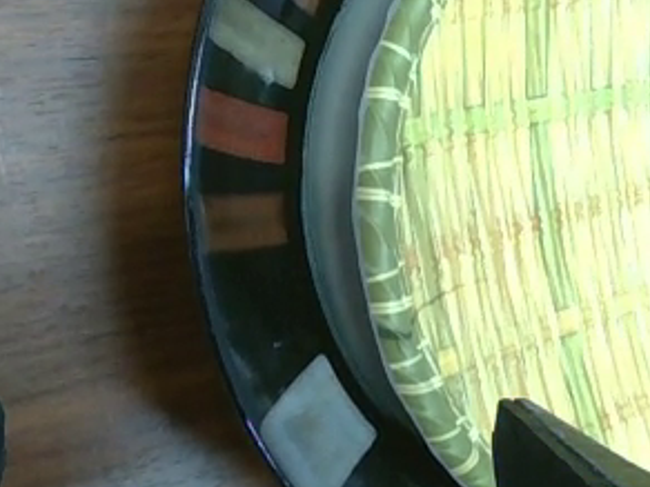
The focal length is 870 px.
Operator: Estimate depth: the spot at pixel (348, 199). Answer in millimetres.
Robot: 181
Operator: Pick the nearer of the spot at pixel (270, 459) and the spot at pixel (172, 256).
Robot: spot at pixel (270, 459)
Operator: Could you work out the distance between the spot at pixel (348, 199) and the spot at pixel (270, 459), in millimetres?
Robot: 56
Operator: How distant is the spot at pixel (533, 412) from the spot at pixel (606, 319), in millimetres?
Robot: 101
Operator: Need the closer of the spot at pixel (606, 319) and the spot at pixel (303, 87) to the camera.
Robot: spot at pixel (303, 87)
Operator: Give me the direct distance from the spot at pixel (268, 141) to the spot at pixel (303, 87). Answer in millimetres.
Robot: 16
